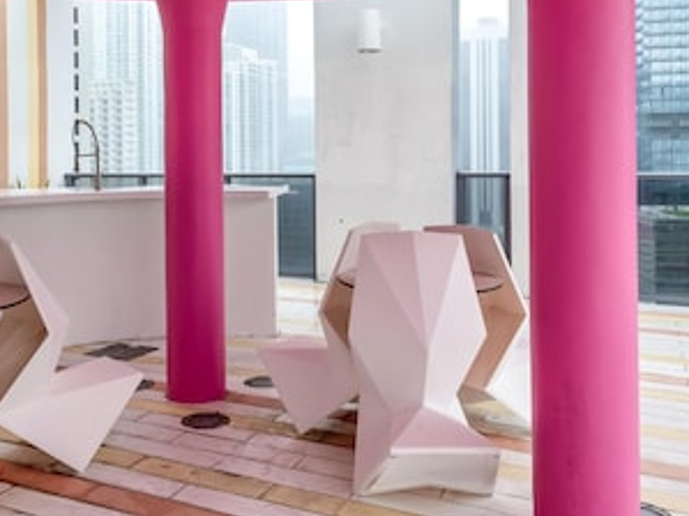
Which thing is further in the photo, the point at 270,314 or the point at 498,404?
the point at 270,314

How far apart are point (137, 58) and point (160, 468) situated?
7.10 meters

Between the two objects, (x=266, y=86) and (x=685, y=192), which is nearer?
(x=685, y=192)

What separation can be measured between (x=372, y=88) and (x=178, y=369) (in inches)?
169

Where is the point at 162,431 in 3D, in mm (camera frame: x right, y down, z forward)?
(-886, 824, 3635)

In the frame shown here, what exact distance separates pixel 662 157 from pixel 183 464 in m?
5.21

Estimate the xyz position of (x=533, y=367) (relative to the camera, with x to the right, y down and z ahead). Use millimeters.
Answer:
(616, 349, 2610)

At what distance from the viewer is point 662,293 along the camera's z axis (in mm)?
6792

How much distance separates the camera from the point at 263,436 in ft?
11.9

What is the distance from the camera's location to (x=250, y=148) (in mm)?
8156

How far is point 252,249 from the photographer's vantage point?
5333mm

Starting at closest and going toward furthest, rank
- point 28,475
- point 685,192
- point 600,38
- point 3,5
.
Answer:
point 600,38 < point 28,475 < point 685,192 < point 3,5

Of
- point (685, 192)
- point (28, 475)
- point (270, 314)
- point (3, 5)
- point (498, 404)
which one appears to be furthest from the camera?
point (3, 5)

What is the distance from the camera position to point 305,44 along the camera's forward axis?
25.4 ft

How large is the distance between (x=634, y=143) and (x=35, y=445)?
2.47m

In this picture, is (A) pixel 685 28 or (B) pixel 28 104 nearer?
(A) pixel 685 28

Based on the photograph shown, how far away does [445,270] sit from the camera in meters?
3.15

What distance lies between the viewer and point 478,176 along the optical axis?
7.38m

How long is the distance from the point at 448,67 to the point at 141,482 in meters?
5.34

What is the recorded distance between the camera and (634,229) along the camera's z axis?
244 centimetres

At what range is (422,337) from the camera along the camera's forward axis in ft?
9.98

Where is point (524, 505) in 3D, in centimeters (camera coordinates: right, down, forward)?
(65, 90, 298)

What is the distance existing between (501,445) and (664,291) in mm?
3871
